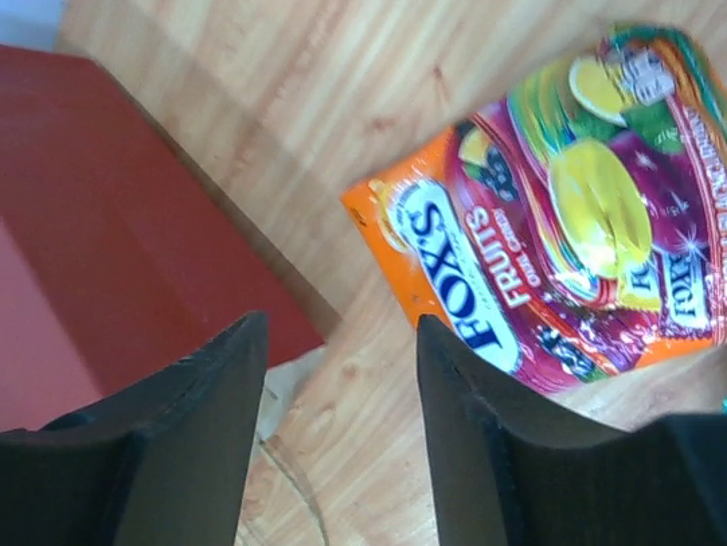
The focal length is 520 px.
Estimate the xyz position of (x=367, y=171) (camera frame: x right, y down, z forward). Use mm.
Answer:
(2, -54, 277)

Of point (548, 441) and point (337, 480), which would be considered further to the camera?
point (337, 480)

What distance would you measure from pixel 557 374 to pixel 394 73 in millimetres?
162

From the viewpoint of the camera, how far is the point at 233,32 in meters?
0.302

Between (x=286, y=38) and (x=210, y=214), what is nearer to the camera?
(x=286, y=38)

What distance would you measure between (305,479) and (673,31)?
12.26 inches

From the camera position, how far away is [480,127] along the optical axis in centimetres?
22.2

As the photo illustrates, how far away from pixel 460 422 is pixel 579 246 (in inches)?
5.54

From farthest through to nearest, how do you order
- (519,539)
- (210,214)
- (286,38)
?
(210,214) → (286,38) → (519,539)

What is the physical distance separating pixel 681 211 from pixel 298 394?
23.6 centimetres

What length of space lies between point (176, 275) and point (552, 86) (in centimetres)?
19.1

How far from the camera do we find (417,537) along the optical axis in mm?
309

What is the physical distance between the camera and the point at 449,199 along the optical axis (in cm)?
23.7

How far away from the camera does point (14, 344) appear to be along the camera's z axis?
0.229 m

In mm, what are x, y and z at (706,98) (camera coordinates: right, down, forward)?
(117, -60, 176)

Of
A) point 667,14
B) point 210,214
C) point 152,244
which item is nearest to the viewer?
point 667,14

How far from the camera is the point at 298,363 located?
12.38 inches

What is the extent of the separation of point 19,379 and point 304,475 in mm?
181

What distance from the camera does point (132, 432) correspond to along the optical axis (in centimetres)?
6.7

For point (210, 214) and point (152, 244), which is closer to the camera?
point (152, 244)

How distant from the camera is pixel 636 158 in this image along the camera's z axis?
0.185 m

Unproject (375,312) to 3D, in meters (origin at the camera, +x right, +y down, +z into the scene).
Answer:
(0.007, 0.022, 0.292)

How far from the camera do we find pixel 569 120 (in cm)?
19.7
